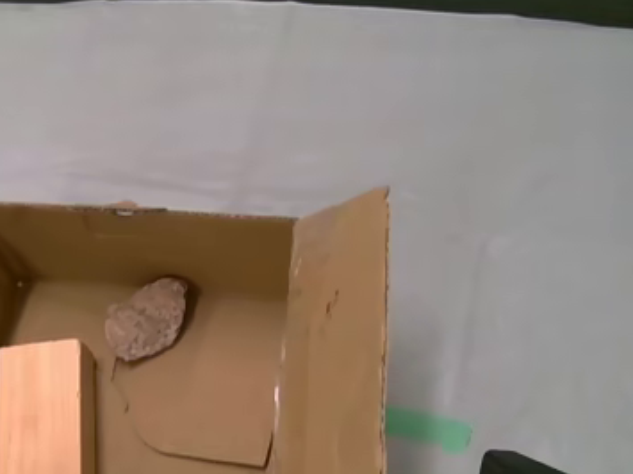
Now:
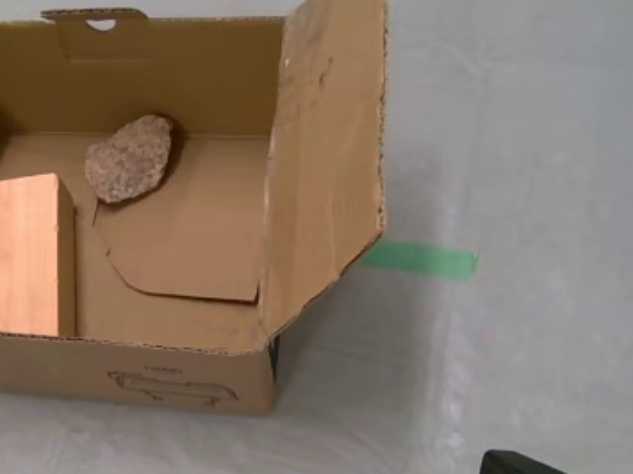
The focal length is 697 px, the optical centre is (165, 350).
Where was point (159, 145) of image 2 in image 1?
[175, 307]
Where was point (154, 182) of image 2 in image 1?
[169, 341]
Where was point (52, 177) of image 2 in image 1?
[74, 343]
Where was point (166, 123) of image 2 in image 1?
[181, 286]
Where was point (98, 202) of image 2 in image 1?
[117, 359]
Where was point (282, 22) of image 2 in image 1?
[292, 224]
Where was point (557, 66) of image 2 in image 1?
[548, 234]
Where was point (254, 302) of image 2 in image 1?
[263, 469]
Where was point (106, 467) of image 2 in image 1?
out of view
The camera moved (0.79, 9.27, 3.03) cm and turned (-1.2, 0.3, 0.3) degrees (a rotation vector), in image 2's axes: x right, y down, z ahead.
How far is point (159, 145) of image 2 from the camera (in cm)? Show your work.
Same point in image 1: (175, 307)
Lens distortion: small
Without the rotation = (175, 307) rotated by (1.2, -0.3, -0.3) degrees = (171, 292)
Shift in y = 292 - 145 = 147 px
Pixels from centre = 292 - 350 = -58 px
Depth = (focal length · move down - pixels from centre · move ahead) / shift = (697 · 9.27 - (-58) · 3.03) / 147 = (6461.19 - (-175.74)) / 147 = 6636.93 / 147 = 45.1 cm
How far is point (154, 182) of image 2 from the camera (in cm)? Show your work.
Same point in image 1: (169, 341)
Lens distortion: small
Without the rotation = (169, 341) rotated by (1.2, -0.3, -0.3) degrees = (165, 326)
Shift in y = 326 - 182 = 144 px
Pixels from centre = 326 - 350 = -24 px
Depth = (focal length · move down - pixels from centre · move ahead) / shift = (697 · 9.27 - (-24) · 3.03) / 144 = (6461.19 - (-72.72)) / 144 = 6533.91 / 144 = 45.4 cm
